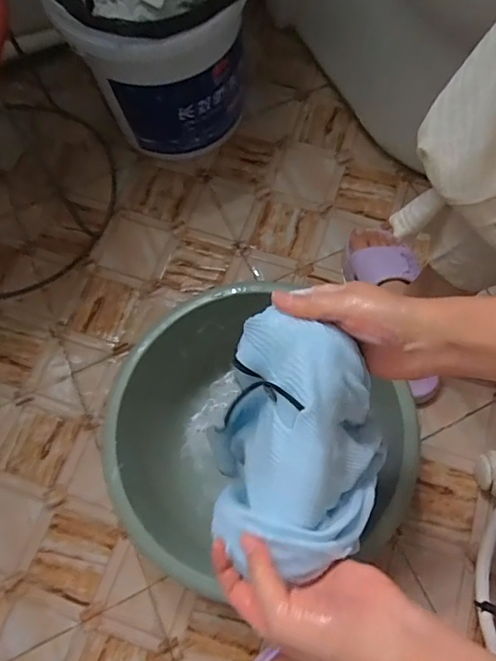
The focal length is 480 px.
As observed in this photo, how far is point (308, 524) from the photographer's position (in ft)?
1.072

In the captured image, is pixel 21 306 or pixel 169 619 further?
pixel 21 306

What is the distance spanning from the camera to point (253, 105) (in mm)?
823

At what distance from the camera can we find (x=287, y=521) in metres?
0.323

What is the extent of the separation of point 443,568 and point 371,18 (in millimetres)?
742

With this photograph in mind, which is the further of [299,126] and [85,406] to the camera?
[299,126]

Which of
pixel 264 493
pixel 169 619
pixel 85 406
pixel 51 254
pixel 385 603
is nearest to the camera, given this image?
pixel 385 603

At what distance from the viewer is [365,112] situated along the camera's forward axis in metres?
0.778

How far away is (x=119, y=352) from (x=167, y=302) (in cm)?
10.0

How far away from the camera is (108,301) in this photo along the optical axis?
726mm

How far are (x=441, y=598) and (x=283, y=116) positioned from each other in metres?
0.761

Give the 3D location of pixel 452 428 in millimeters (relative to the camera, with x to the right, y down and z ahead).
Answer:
(273, 130, 628)

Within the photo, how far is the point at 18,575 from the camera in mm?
613

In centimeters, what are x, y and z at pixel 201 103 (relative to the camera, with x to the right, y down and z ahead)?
(-6.7, -33.2, 69.2)

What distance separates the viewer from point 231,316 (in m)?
0.651

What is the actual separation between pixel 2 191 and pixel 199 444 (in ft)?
1.737

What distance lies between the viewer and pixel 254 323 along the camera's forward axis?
1.169 ft

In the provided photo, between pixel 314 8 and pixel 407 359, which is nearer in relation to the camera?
pixel 407 359

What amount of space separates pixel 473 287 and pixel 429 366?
8.54 inches

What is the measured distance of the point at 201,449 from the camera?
2.099ft

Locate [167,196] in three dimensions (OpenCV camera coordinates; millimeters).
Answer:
(-131, -220, 779)

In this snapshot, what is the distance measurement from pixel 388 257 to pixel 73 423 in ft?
1.614

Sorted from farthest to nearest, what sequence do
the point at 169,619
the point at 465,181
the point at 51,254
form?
1. the point at 51,254
2. the point at 169,619
3. the point at 465,181
